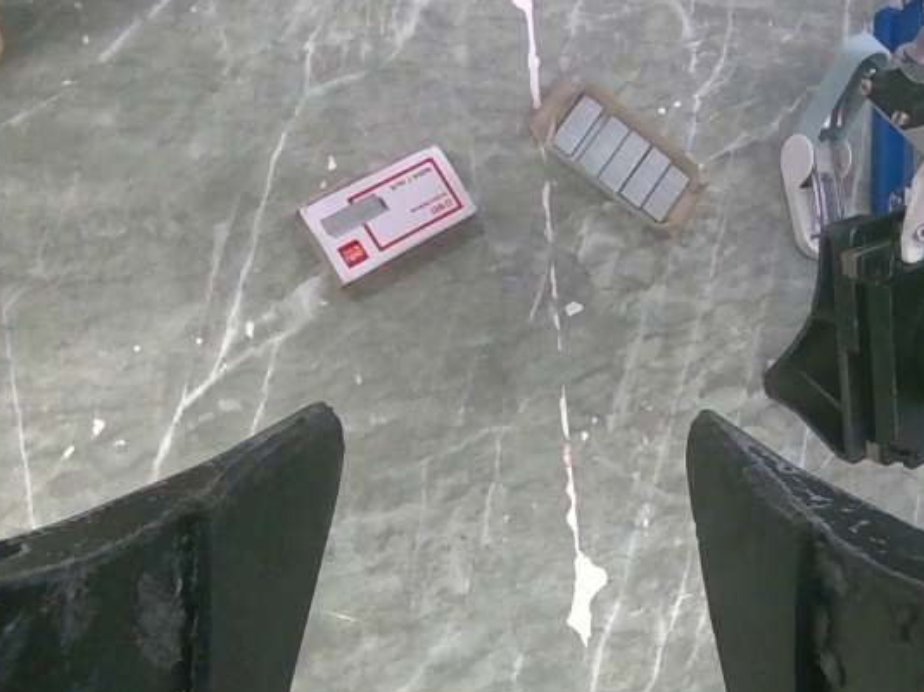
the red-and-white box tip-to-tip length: 6.8 cm
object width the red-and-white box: 3.6 cm
